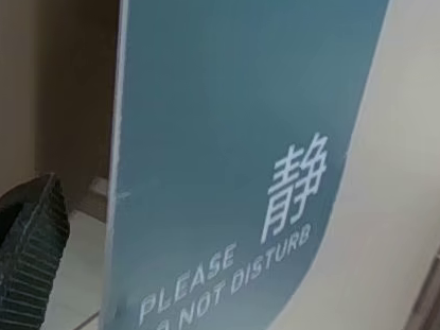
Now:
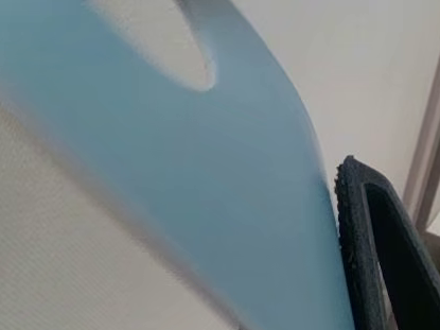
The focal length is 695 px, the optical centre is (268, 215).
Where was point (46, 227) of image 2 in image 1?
hidden
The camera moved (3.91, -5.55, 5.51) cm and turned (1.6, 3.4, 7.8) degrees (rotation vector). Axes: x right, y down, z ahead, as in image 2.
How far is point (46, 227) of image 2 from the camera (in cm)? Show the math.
Same point in image 1: hidden, so can't triangulate
Estimated depth ~ 23.1 cm
